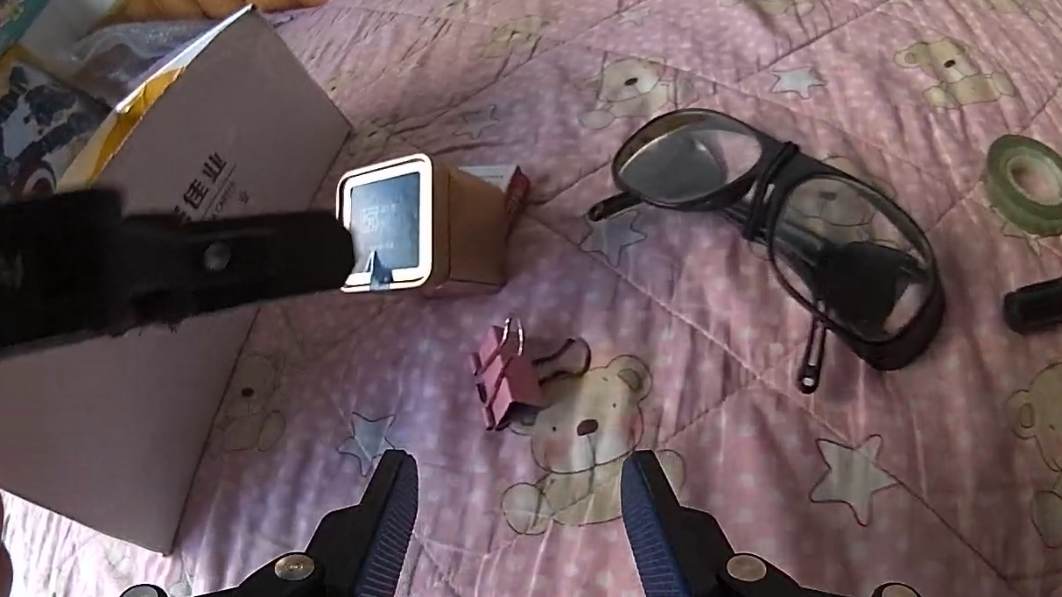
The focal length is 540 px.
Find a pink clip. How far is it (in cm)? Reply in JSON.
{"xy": [508, 382], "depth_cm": 18.1}
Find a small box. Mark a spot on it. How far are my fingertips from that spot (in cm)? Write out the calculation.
Where the fingertips would meet: at (517, 473), depth ≈ 12.9 cm
Small box: at (430, 228), depth ≈ 17.7 cm
Forward = object depth − fingertip depth = 17.7 − 12.9 = 4.8 cm
Right of the fingertips ≈ -2.9 cm
Down from the fingertips ≈ -6.9 cm
Distance = √(forward² + right² + down²) = √(4.8² + (-2.9)² + (-6.9)²) = 8.9 cm
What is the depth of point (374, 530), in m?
0.088
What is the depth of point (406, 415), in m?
0.207
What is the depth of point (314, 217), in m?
0.112
